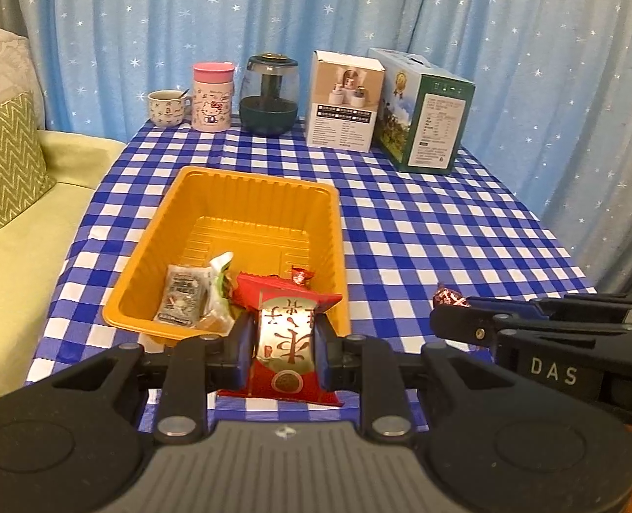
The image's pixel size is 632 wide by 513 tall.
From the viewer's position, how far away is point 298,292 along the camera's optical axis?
0.158 m

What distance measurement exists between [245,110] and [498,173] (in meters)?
0.810

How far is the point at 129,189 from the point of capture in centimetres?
51.1

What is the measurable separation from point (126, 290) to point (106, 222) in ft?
0.686

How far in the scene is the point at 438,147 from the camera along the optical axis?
2.229 feet

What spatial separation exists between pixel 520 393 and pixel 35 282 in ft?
3.245

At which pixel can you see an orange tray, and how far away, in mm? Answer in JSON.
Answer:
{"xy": [206, 201], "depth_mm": 484}

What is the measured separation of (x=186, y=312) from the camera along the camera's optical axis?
34.4cm

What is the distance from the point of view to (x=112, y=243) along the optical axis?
0.423m

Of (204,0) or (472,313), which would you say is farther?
(204,0)

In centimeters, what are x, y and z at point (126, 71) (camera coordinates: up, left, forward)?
(57.8, 58.8, 93.0)

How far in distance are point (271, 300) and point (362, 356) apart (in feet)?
0.209

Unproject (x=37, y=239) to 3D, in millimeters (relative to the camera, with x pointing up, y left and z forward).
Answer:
(36, 789, 823)

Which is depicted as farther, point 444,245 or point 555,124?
point 555,124

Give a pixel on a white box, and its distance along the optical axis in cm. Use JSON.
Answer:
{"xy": [344, 100], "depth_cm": 67.4}

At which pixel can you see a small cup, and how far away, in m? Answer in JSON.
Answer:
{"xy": [167, 108], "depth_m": 0.675}

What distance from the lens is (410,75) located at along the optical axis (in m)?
0.610

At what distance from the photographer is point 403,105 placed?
65.3cm

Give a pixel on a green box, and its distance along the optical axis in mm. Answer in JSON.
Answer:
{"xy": [427, 118], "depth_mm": 633}

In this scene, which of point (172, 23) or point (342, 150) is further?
point (172, 23)

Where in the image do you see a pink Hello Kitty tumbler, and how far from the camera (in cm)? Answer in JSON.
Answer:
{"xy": [212, 104], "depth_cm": 68.4}

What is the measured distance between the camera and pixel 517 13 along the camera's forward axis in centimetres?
71.6

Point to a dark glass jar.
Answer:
[271, 100]
